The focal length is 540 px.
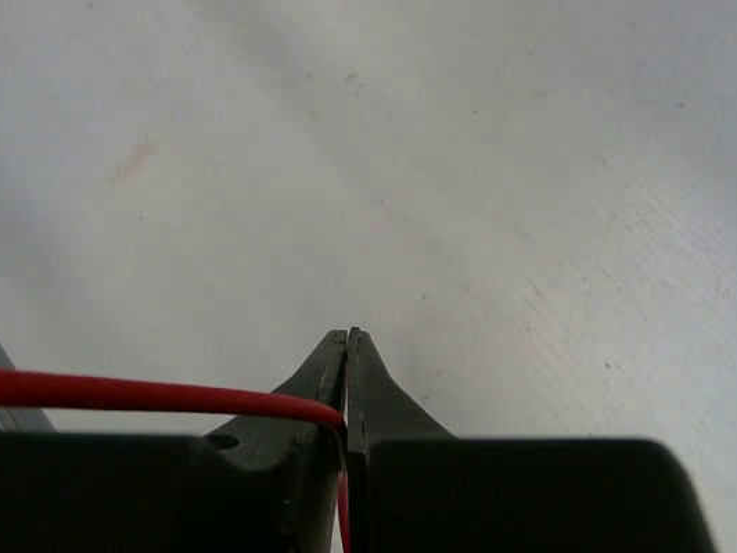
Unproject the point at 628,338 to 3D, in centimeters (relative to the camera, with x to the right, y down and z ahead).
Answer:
(10.1, 2.4, 20.8)

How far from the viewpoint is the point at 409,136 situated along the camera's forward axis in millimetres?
236

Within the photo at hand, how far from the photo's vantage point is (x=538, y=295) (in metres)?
0.22

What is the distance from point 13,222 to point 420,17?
215mm

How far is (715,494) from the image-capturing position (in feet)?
0.64

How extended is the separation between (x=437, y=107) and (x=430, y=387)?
0.12 m

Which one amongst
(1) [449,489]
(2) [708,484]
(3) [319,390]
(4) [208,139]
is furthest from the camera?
(4) [208,139]

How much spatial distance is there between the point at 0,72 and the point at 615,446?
33.6cm

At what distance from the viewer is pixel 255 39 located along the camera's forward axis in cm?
25.6

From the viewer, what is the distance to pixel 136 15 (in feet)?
0.88

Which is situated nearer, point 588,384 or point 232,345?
point 588,384

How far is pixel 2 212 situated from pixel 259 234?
133 mm

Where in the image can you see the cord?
(93, 391)

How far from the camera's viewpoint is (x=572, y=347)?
0.21 m

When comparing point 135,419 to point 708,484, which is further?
point 135,419

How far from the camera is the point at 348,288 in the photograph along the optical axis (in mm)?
229

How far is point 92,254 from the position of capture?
25.0cm

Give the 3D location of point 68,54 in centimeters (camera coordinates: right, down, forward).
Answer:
(-15.0, -11.1, 27.1)
